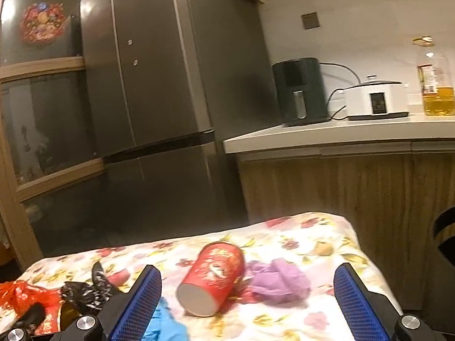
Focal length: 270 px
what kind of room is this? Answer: a kitchen
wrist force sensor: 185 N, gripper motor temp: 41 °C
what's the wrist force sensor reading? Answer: 185 N
Distance of the grey fridge located at 158,71 relative to the kitchen counter located at 376,127? Measure in meters. Digits only. Answer: 0.772
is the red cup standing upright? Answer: no, it's on its side
Could you check which is nearer to the camera, the kitchen counter located at 376,127 or the item located at 164,335? Answer: item located at 164,335
What's the actual width across the cup located at 212,279? Measure in meters. Digits only. Answer: 0.058
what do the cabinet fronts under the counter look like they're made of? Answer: wood, or a wood-look finish
